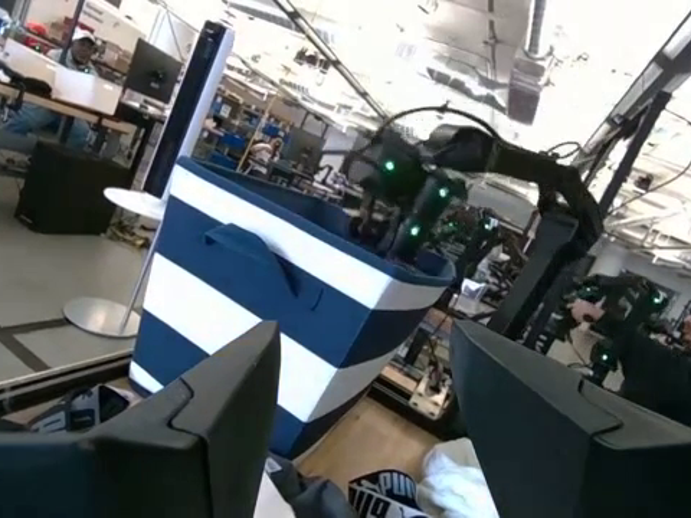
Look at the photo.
**Question:** Looking at this photo, is the surface at (396, 402) farther from the camera than the surface at (138, 366)?
**Answer:** Yes

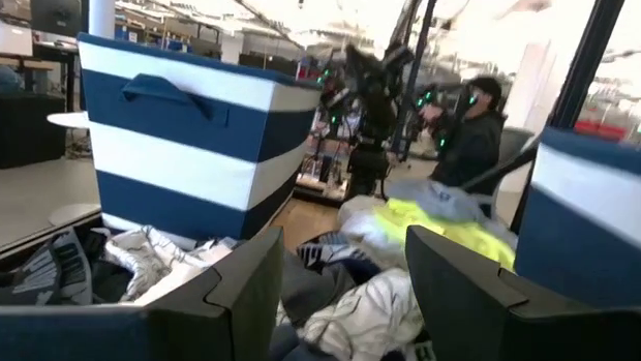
**Question:** Looking at this photo, is the surface at (368, 128) farther from the camera than the surface at (161, 67)?
**Answer:** Yes

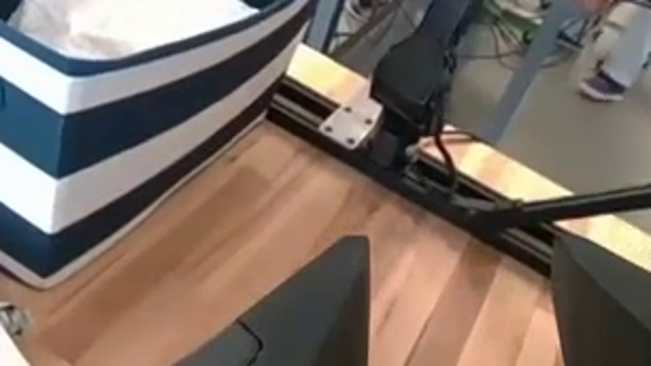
**Question:** Looking at this photo, is the surface at (173, 258) farther from the camera than the surface at (420, 205)?
**Answer:** No

